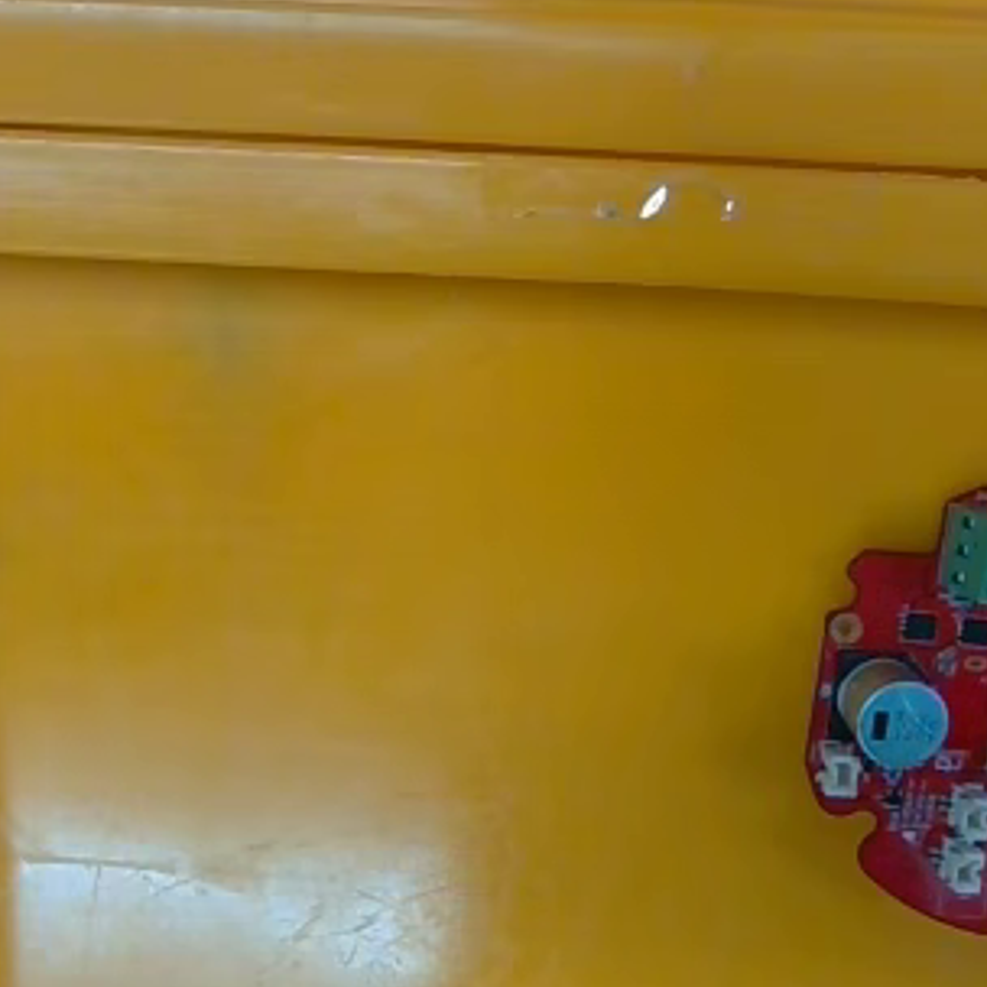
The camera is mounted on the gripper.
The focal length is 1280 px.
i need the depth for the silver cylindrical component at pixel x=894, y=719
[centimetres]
Approximately 22.3 centimetres.
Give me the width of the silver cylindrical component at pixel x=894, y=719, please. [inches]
Around 0.8 inches, I'd say.
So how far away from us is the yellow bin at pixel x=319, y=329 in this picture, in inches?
Estimated at 9.0 inches.
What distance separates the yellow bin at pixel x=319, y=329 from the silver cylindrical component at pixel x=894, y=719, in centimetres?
It comes to 12.3 centimetres.
